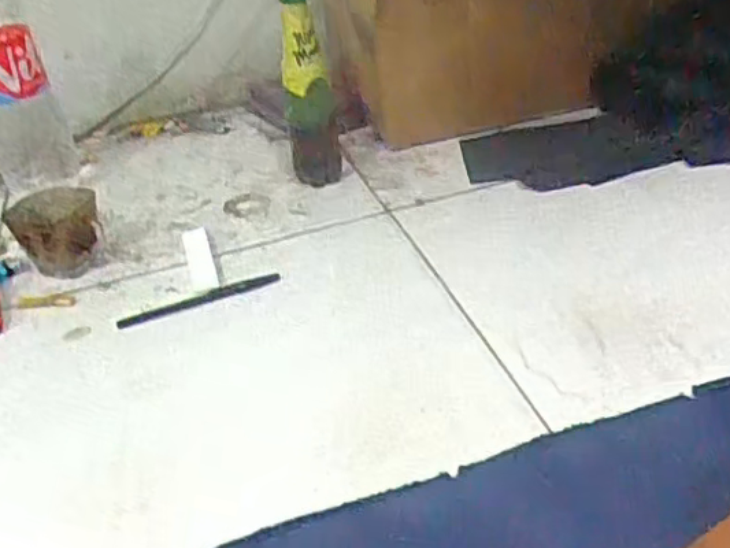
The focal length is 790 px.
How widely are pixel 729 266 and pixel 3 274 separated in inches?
26.79

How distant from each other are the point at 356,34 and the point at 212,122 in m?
0.247

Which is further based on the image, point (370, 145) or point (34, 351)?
point (370, 145)

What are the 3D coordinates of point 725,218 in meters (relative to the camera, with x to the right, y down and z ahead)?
(0.354, -0.055, 0.759)

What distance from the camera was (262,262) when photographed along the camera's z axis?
0.766 m

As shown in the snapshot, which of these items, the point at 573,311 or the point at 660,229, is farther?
the point at 660,229

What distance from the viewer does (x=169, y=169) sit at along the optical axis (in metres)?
0.980

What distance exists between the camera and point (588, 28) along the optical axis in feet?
2.810

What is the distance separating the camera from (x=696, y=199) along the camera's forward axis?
0.783m

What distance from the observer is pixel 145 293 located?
2.415ft

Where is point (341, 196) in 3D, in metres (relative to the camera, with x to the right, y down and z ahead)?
(-0.025, -0.084, 0.861)

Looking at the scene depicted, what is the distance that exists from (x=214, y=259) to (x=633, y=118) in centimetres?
56.4

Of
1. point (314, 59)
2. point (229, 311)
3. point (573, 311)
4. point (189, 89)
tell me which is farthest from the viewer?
point (189, 89)

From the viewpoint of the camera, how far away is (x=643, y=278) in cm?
67.2

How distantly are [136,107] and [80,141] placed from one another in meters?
0.085

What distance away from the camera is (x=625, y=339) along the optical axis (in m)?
0.618

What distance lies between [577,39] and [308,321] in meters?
0.467

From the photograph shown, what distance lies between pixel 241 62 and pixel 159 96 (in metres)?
0.134

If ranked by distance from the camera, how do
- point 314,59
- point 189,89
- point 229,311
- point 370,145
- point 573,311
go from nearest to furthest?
point 573,311 < point 229,311 < point 314,59 < point 370,145 < point 189,89

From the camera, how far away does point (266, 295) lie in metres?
0.720

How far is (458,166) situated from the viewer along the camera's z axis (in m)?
0.899

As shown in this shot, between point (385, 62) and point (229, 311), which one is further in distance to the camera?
point (385, 62)

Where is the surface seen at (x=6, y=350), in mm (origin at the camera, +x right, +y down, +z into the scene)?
(-307, 65, 694)
